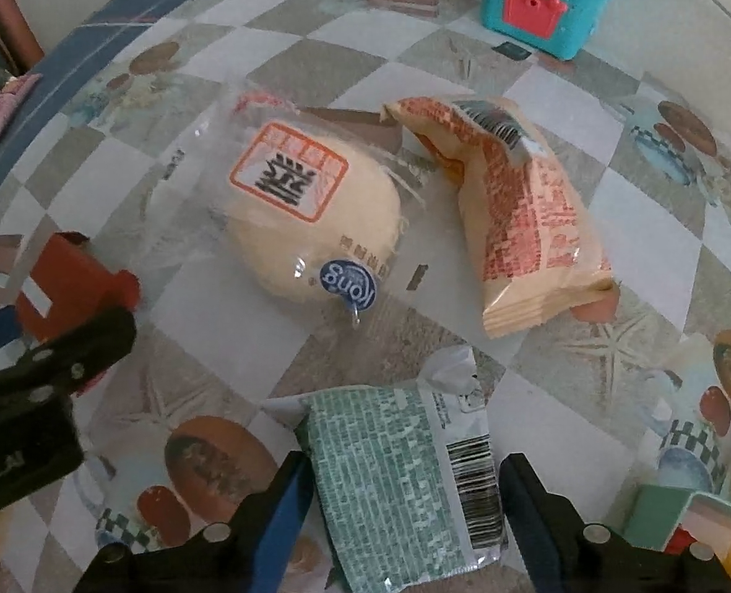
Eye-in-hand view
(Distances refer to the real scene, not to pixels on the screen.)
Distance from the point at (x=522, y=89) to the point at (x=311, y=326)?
around 0.175 m
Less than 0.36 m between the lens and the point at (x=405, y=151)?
yes
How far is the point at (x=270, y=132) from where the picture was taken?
around 0.105 m
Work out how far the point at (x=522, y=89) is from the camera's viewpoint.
around 0.182 m
